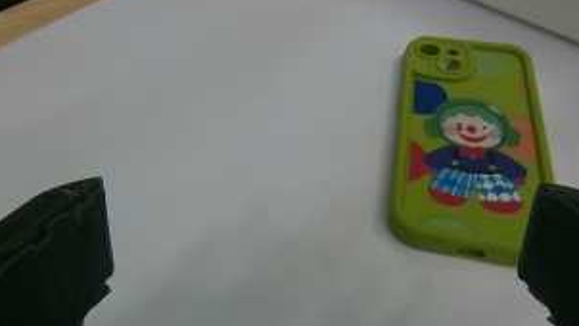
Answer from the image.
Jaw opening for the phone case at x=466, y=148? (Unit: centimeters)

7.6

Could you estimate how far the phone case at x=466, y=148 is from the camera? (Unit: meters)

0.214

